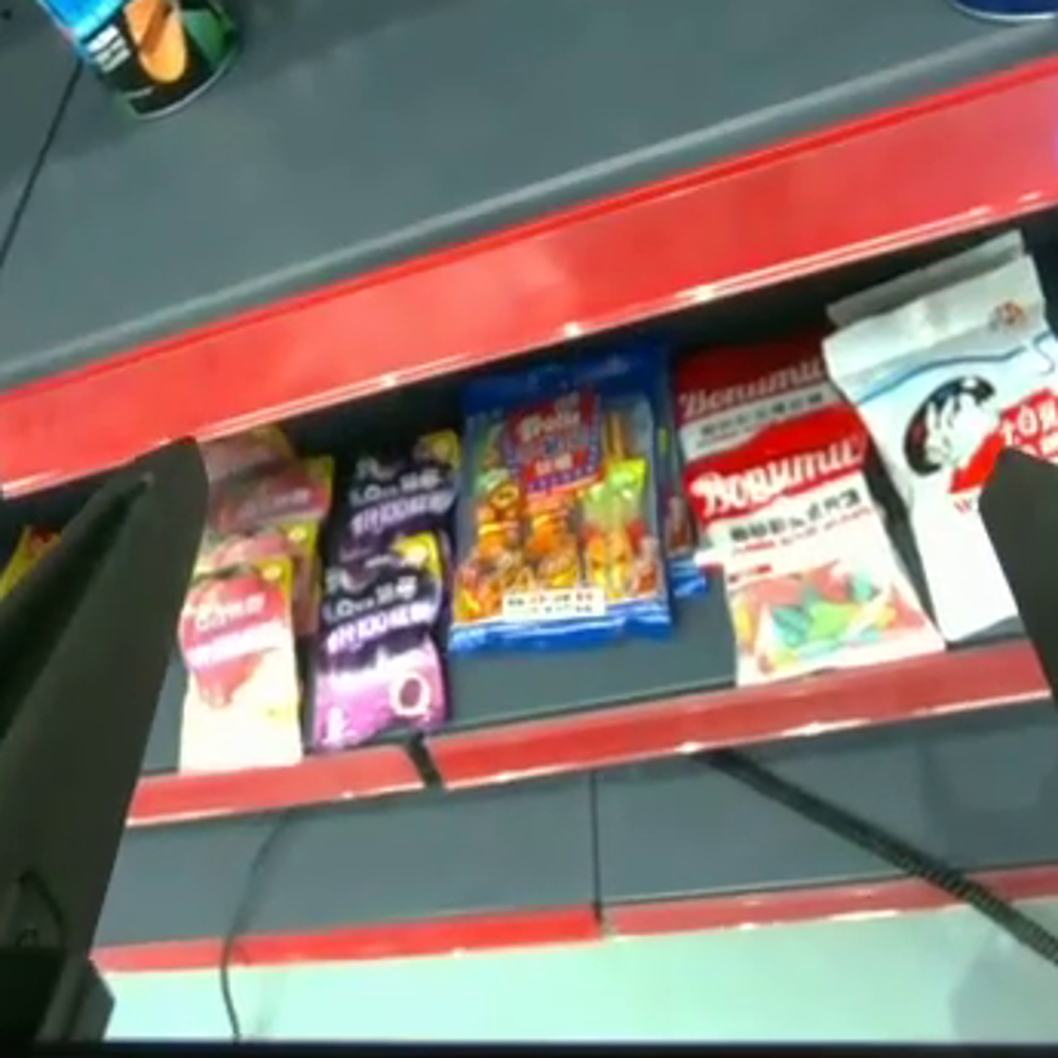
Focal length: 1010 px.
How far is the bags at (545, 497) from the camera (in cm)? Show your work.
Real span ≈ 15.1 cm
Edge pixels: (462, 499), (658, 496)
Span in pixels = √((658 - 462)² + (499 - 496)²) = 196 px
Distance = focal length × real span / span in pixels = 1010 × 15.1 / 196 = 77.8 cm
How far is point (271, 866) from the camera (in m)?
1.16
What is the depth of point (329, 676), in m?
0.77
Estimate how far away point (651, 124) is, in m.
0.32
